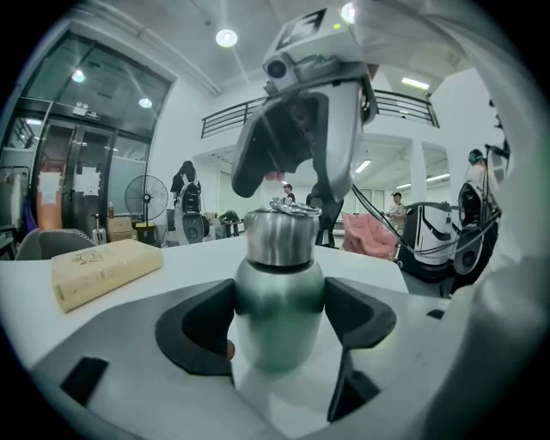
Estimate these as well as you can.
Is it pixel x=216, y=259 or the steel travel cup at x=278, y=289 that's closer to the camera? the steel travel cup at x=278, y=289
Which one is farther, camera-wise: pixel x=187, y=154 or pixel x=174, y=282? pixel x=187, y=154
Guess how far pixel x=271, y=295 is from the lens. 62 millimetres
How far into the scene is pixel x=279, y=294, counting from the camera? 62 millimetres
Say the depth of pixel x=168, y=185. 2445 millimetres
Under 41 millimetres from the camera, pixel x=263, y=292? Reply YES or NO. NO
